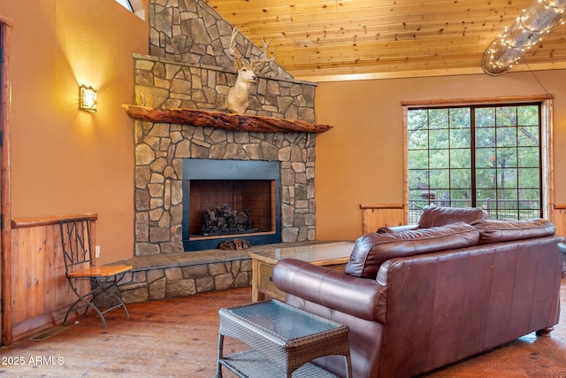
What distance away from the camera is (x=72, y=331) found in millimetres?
3287

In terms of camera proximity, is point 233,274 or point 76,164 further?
point 233,274

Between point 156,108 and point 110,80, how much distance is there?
1.77ft

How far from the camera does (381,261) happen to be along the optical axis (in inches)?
85.6

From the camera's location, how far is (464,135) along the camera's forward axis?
600 centimetres

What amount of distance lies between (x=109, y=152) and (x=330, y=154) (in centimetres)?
304

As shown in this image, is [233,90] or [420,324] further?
[233,90]

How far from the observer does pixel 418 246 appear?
7.52 ft

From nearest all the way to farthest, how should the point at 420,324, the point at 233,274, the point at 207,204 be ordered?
the point at 420,324
the point at 233,274
the point at 207,204

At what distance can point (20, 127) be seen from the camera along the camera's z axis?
3.17 m

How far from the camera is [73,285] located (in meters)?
3.65

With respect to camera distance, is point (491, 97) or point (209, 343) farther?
point (491, 97)

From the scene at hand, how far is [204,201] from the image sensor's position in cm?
556

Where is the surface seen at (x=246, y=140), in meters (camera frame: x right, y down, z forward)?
(-0.47, -0.62, 5.29)

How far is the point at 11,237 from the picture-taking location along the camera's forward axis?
3004 millimetres

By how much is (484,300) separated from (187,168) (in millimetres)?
3402

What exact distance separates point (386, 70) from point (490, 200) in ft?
7.79

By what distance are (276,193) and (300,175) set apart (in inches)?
18.0

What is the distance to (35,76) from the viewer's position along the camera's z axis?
332 cm

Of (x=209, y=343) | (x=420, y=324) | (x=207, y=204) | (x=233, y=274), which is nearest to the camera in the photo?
(x=420, y=324)

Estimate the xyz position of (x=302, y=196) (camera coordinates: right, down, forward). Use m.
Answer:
(0.27, 0.10, 5.83)

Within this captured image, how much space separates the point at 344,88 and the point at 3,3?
4.18m

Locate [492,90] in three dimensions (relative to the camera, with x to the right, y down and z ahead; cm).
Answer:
(291, -136, 579)
